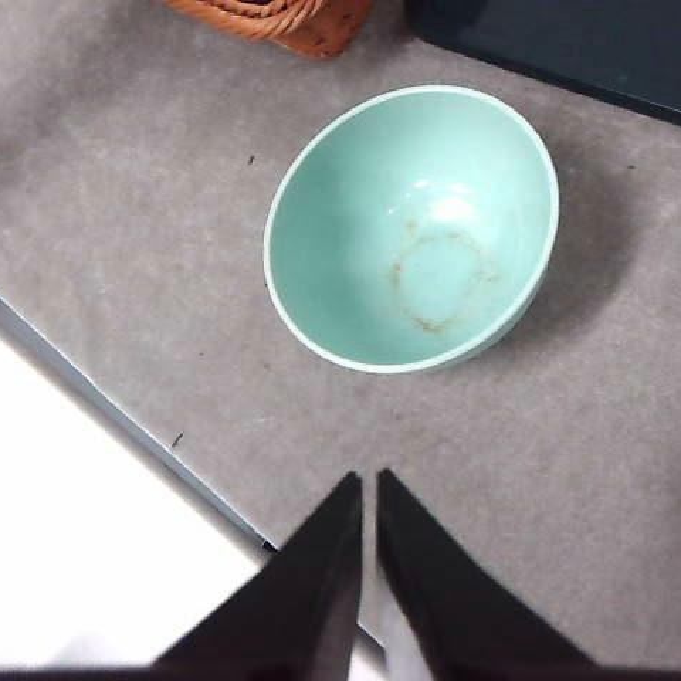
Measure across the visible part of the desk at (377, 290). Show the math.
Physical size ≈ 24.3 cm
Opposite edges: (294, 527), (460, 57)
Size in the image = √((460 − 294)² + (527 − 57)²) = 498 px
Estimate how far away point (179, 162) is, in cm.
37.6
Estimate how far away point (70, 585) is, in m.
0.325
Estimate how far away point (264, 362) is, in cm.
31.9
